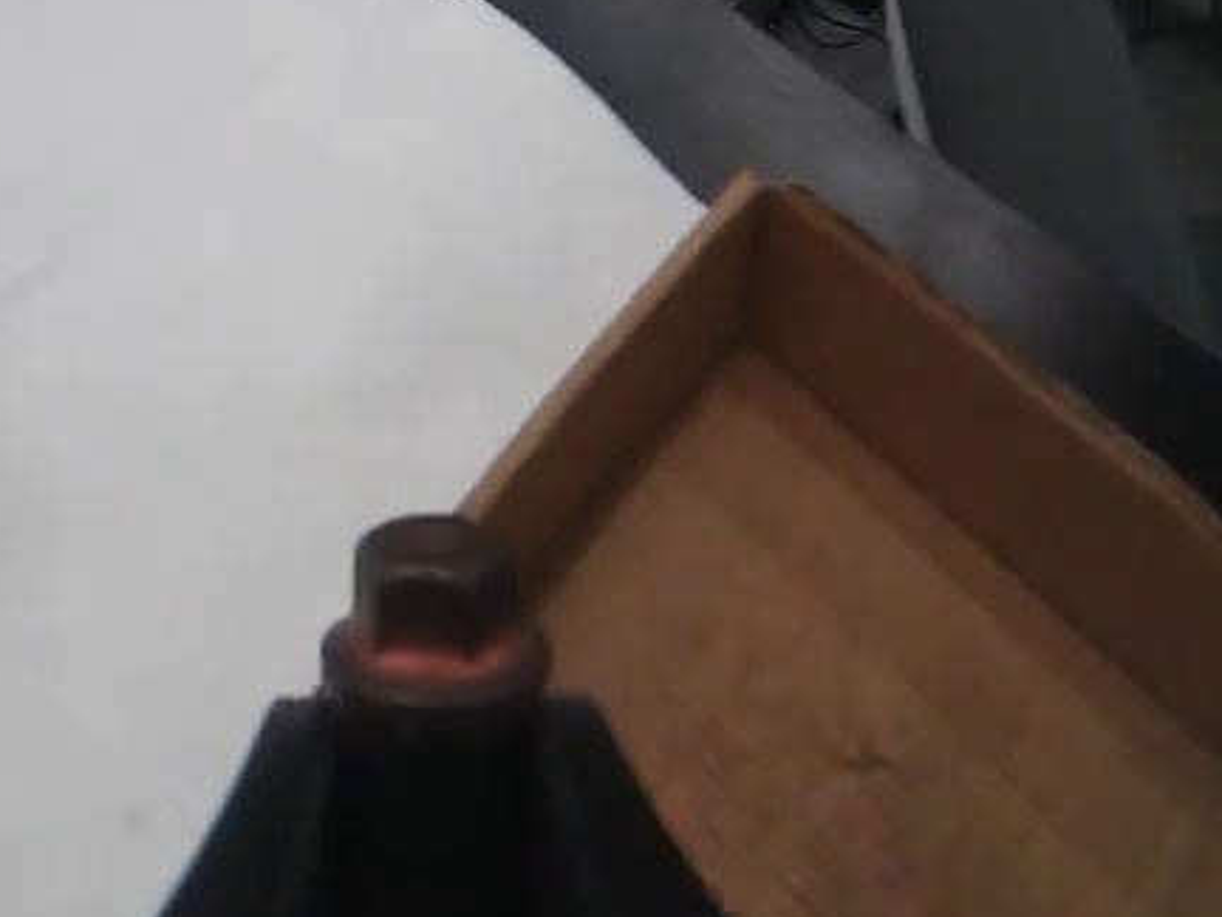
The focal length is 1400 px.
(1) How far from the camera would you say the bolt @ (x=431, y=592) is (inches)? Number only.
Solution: 4
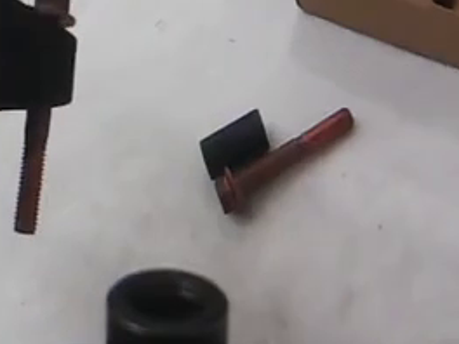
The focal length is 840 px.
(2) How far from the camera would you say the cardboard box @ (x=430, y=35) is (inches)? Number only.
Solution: 14
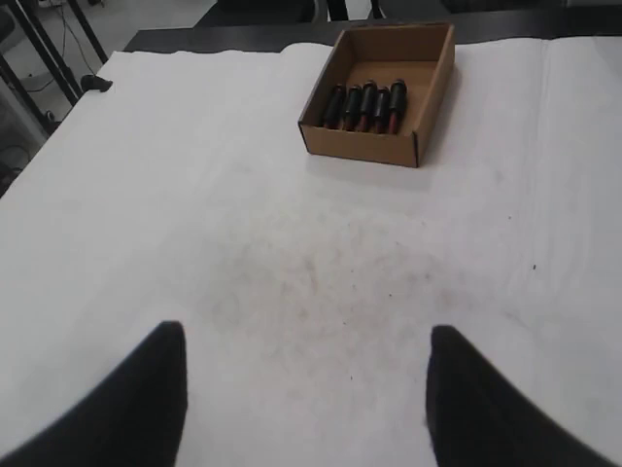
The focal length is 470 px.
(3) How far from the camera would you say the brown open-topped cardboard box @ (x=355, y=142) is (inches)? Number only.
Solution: 18
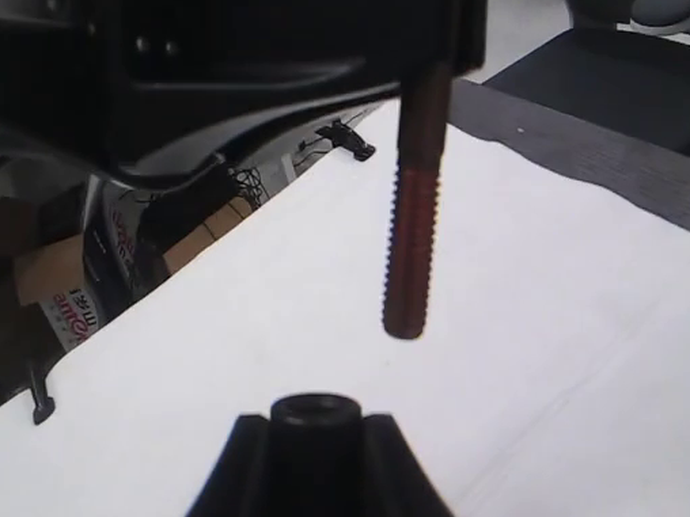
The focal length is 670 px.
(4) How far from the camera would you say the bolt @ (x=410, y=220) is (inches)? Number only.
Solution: 4
